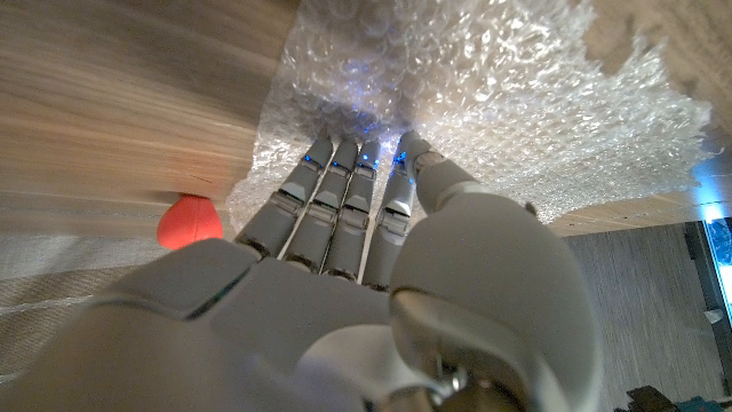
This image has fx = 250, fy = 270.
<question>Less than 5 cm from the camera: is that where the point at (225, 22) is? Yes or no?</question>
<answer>no</answer>
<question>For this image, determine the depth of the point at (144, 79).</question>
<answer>The point at (144, 79) sits about 10.3 cm away.</answer>
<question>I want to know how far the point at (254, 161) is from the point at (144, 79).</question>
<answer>Somewhere around 6.9 cm.</answer>
